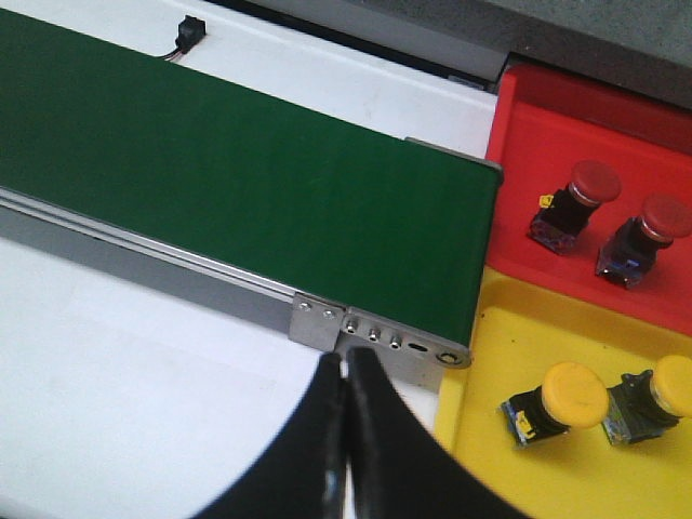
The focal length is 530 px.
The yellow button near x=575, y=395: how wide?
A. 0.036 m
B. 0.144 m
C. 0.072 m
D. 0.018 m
A. 0.036 m
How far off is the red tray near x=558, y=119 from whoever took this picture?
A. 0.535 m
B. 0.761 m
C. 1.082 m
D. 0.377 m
A. 0.535 m
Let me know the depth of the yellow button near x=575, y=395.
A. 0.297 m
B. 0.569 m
A. 0.297 m
